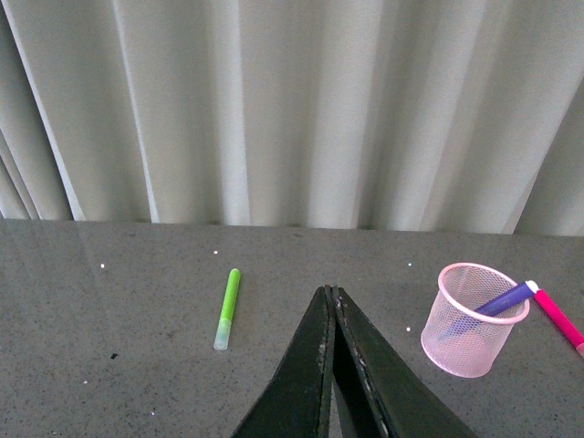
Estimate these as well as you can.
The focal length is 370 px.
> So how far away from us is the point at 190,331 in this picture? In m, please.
0.436 m
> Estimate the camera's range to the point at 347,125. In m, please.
0.547 m
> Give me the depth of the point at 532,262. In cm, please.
60.0 cm
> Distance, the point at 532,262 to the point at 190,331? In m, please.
0.551 m
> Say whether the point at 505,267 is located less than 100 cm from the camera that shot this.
yep
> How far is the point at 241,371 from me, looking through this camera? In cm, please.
39.2 cm
